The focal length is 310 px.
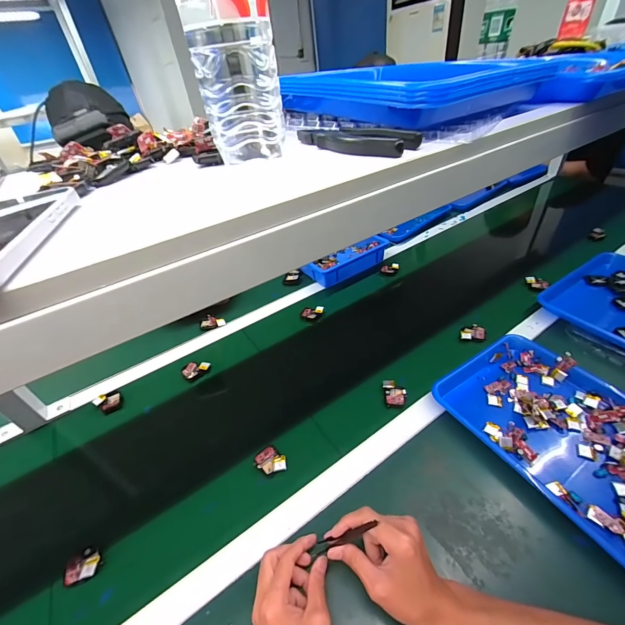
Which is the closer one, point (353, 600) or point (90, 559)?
point (353, 600)

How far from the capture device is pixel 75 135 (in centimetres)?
62.8

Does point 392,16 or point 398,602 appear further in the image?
point 392,16

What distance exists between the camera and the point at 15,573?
0.579m

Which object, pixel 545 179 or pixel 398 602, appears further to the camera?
pixel 545 179

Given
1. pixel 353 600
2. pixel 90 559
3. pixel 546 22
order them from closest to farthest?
pixel 353 600
pixel 90 559
pixel 546 22

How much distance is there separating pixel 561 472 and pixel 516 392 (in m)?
0.128

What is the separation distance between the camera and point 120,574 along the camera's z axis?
408mm

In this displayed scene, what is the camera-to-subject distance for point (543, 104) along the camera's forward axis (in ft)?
1.338

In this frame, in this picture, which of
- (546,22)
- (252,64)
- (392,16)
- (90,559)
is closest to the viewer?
(252,64)

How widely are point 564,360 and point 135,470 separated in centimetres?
93.4

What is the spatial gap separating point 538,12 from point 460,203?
0.536 metres

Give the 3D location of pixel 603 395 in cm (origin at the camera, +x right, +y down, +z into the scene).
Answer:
(47.4, 13.6, 50.9)

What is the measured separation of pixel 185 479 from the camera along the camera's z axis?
0.782 m

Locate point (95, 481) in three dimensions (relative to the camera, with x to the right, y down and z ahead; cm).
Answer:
(-48.3, 37.7, 69.8)

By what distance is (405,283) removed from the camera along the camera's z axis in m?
1.035

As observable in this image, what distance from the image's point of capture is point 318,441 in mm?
520

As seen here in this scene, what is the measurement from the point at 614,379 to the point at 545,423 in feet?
0.660

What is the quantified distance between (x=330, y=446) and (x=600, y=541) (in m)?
0.342

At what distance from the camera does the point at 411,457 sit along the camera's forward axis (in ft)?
1.552

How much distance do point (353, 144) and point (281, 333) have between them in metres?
0.492

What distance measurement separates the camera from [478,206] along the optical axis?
1.161m

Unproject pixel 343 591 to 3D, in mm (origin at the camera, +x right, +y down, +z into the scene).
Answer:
(37, 333, 373)
